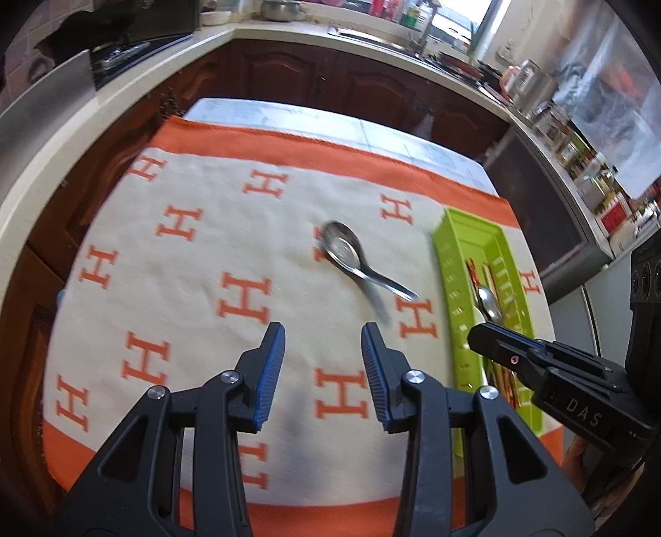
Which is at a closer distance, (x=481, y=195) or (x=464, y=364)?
(x=464, y=364)

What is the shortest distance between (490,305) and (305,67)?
0.815 metres

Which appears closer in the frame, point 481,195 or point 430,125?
point 481,195

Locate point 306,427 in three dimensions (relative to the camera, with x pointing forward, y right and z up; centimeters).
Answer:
(16.9, -1.4, -13.3)

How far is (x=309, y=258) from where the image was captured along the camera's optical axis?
251mm

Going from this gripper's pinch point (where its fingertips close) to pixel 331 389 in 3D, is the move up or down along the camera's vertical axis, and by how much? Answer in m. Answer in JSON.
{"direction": "down", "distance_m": 0.072}

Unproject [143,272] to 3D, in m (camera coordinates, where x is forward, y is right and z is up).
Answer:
(0.199, -0.173, -0.012)

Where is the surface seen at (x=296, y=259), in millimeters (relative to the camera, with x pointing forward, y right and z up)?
(247, -27, 1)

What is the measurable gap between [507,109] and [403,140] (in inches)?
31.19

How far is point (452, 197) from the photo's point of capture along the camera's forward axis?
14.79 inches

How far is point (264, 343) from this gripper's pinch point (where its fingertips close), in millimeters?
40

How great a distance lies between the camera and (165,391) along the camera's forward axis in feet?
0.204

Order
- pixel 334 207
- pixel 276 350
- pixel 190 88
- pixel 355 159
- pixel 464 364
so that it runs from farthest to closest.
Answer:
pixel 190 88, pixel 355 159, pixel 334 207, pixel 464 364, pixel 276 350

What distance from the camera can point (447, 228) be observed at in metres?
0.273

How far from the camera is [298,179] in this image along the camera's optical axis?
306 mm

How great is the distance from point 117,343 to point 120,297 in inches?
1.75

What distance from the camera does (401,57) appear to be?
59.3cm

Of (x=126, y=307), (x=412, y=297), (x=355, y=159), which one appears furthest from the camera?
(x=355, y=159)

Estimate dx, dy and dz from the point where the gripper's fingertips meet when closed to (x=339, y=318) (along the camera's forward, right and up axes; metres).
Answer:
(0.094, 0.014, -0.018)

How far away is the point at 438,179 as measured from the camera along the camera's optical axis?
0.389 m

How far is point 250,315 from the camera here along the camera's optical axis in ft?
0.682

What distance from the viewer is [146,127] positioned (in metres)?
0.339

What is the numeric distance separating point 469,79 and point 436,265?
100.2cm

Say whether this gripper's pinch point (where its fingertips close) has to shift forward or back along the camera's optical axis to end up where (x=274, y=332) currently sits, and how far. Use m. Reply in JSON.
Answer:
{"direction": "back", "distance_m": 0.023}

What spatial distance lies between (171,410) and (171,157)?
33.0 cm

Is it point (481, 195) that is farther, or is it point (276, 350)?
point (481, 195)

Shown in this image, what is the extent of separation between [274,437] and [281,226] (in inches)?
7.93
